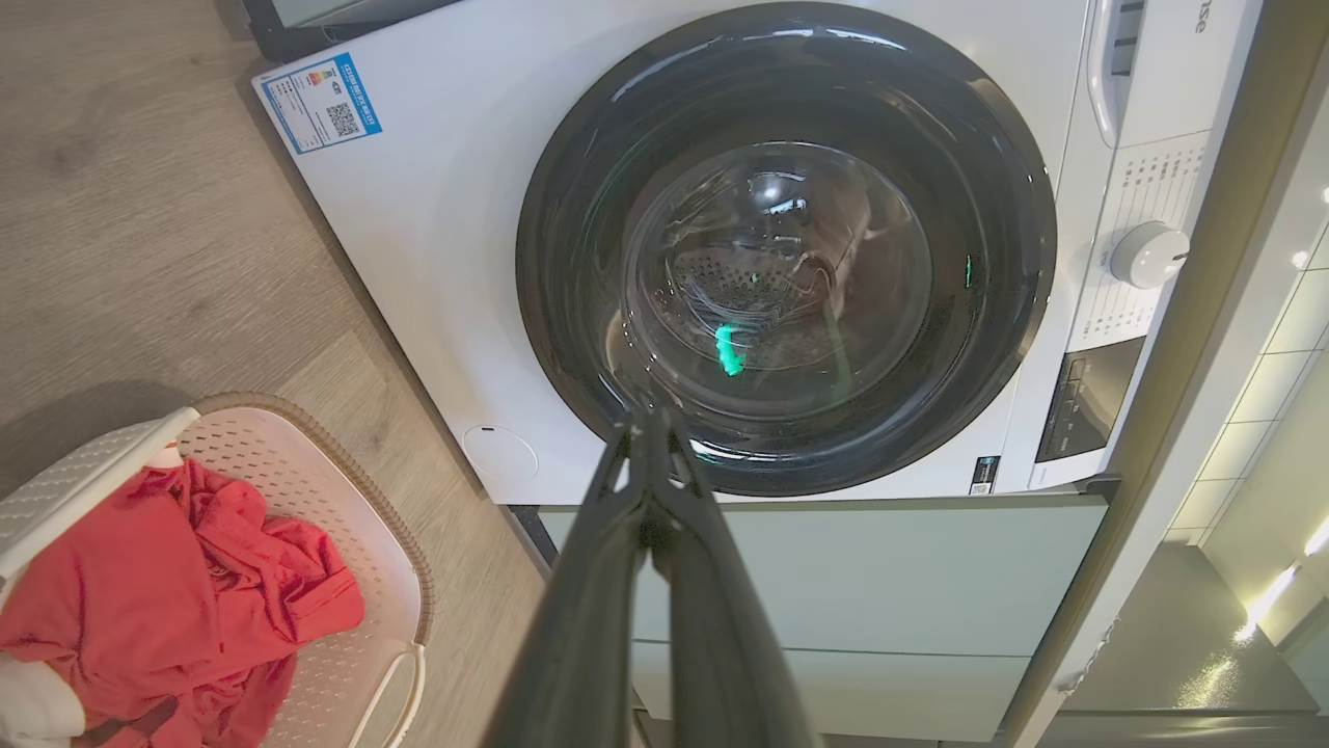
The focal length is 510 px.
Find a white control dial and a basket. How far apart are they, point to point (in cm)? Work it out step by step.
White control dial: at (1150, 250), depth ≈ 42.3 cm
Basket: at (242, 432), depth ≈ 36.3 cm
Offset across the image ≈ 74.9 cm
Depth offset = 42.3 - 36.3 = 6.0 cm
Straight-line distance = √(offset across the image² + depth offset²) = √(74.9² + 6.0²) = 75.1 cm
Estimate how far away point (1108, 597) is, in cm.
70.3
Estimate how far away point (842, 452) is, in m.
0.564
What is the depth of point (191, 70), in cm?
44.5
